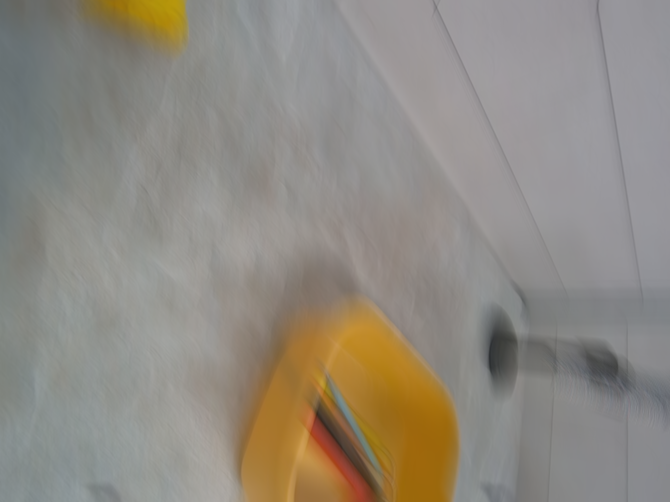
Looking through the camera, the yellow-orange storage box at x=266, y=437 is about 0.244 m away.
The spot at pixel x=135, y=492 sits 0.207 m from the camera.
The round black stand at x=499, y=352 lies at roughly 0.697 m from the camera.
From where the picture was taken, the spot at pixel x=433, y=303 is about 0.539 m away.
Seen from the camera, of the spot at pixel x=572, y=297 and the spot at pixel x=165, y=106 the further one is the spot at pixel x=572, y=297.
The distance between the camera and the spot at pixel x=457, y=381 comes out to 0.581 m.
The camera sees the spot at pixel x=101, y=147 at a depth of 0.215 m.
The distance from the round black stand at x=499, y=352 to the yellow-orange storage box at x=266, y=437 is 0.563 m.
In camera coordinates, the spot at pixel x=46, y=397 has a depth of 0.179 m.
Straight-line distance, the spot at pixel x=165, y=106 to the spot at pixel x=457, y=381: 0.514 m.
